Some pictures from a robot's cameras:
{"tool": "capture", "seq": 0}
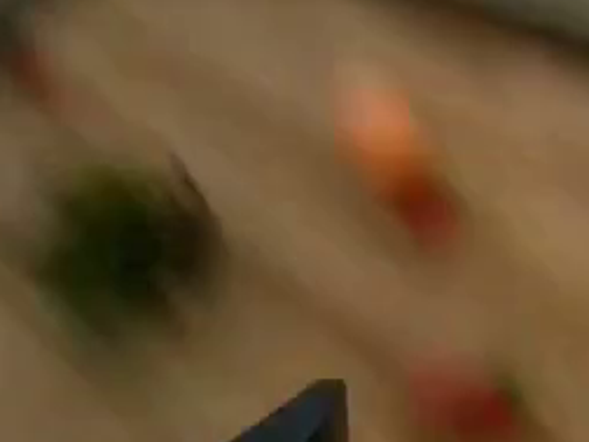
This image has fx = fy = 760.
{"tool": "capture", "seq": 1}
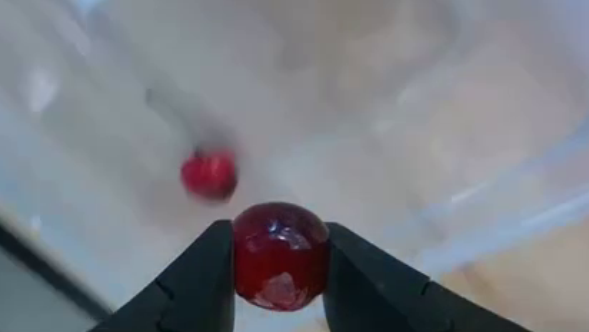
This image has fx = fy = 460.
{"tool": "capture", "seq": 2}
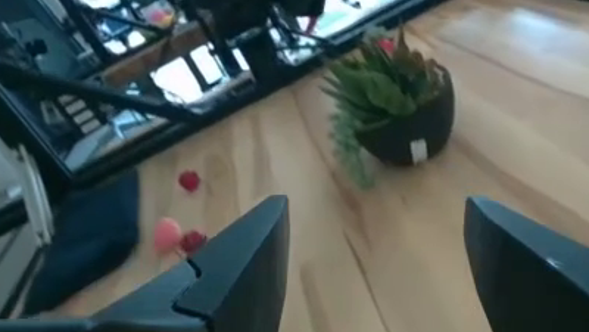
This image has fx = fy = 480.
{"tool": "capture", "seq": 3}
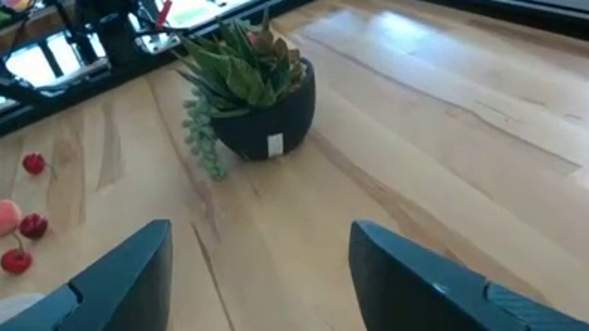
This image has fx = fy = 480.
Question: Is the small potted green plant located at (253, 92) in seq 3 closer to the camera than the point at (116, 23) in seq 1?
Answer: No.

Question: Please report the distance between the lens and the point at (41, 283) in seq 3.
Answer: 35.5cm.

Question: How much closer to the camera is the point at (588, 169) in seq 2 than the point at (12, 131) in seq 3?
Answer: 34.7cm.

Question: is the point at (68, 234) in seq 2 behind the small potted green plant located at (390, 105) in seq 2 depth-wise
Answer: Yes.

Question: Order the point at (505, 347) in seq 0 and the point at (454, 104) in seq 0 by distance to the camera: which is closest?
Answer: The point at (505, 347) in seq 0.

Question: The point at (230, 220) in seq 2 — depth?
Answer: 49.4cm.

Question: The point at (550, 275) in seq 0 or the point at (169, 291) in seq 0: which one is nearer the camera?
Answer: The point at (550, 275) in seq 0.

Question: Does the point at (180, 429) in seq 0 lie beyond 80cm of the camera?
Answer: No.

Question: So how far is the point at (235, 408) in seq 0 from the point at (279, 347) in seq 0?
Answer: 4.3cm.

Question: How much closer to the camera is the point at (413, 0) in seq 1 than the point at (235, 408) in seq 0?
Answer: 28.0cm.

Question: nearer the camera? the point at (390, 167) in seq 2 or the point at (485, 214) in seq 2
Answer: The point at (485, 214) in seq 2.

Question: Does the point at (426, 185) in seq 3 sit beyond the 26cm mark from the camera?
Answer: Yes.

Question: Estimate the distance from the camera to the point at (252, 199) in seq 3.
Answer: 37.7cm.

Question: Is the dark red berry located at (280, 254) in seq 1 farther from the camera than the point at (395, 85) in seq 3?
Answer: No.

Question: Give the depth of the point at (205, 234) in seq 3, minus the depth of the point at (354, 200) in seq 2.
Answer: -6.3cm.

